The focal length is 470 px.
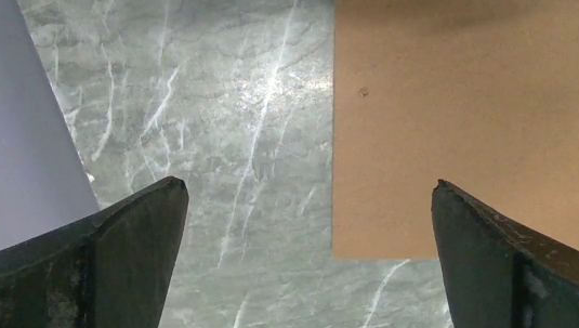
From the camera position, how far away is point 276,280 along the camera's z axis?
284 mm

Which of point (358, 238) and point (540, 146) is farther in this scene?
point (358, 238)

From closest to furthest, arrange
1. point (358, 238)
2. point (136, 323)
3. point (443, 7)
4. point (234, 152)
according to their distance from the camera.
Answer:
point (136, 323) < point (443, 7) < point (234, 152) < point (358, 238)

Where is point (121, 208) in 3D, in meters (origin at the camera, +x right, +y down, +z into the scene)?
(-0.040, 0.011, 0.117)

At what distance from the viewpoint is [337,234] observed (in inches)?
10.23

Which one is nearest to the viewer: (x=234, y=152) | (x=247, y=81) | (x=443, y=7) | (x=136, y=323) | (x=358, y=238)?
(x=136, y=323)

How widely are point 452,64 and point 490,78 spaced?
20mm

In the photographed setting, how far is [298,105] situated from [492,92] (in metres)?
0.091

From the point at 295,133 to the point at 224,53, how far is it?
2.01 inches

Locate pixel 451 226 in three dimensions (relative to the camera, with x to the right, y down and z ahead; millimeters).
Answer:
(43, 17, 123)

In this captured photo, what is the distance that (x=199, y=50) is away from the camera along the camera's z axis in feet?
0.682

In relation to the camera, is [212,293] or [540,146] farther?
[212,293]

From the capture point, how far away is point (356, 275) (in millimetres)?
278

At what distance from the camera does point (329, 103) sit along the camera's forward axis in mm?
218

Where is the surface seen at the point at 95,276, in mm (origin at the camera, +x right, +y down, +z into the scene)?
(-38, 22, 96)

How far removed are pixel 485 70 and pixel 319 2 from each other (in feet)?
0.263

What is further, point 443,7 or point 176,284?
point 176,284

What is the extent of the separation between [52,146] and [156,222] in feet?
0.464

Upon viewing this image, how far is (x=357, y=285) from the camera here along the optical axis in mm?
282

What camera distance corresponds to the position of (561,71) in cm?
20.0

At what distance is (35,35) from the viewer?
20.8cm

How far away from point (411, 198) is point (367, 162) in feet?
0.109

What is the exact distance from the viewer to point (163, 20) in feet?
0.660
